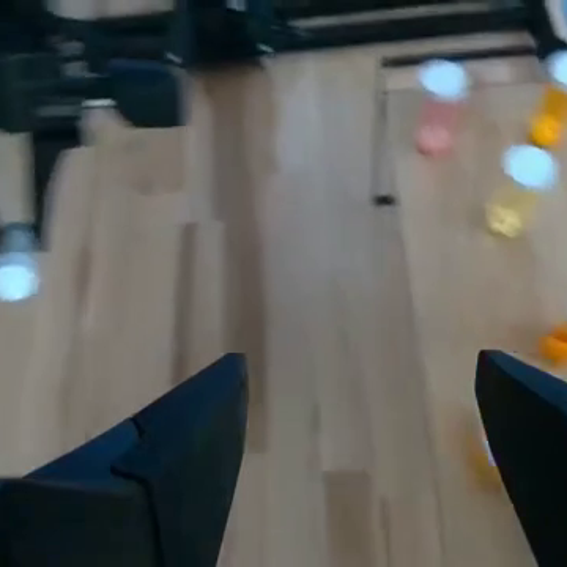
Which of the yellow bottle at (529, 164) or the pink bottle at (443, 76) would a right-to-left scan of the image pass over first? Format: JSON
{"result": "the yellow bottle"}

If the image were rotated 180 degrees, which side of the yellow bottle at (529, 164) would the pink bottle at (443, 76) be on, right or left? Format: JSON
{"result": "right"}

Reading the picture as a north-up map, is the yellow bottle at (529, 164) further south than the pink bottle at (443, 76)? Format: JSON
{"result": "yes"}

